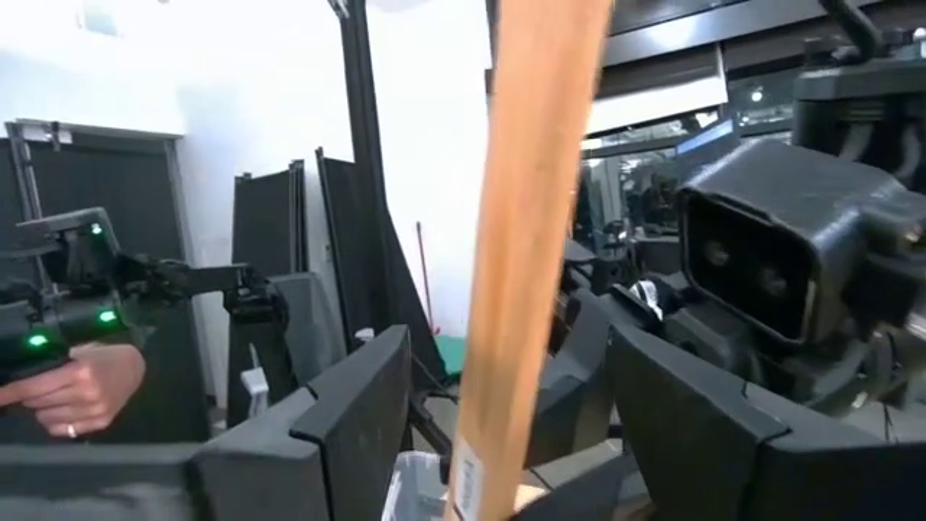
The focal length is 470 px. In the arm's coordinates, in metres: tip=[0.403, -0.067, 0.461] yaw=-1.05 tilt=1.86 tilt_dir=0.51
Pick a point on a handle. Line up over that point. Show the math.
Handle: pixel (528, 248)
Where the gripper would land: (523, 454)
Offset right in the picture ≈ 0.000 m
Offset up in the picture ≈ -0.023 m, after correcting for the viewing angle (in raw pixels, the point is above the landing spot)
Picture right, in the arm's axes = (cos(yaw), sin(yaw)) = (cos(-1.05), sin(-1.05)) = (0.498, -0.867)
Picture up, in the arm's axes = (-sin(yaw), cos(yaw)) = (0.867, 0.498)
Move = offset right × picture right + offset up × picture up = 0.000 × (0.498, -0.867) + (-0.023) × (0.867, 0.498) = (-0.020, -0.011) m
Goal = tip + move = (0.403, -0.067) + (-0.020, -0.011) = (0.383, -0.078) m
Length of the move = √((-0.020)² + (-0.011)²) = 0.023 m
Lined up to begin with (within 0.02 m)? 0.023 ≥ 0.02, so no
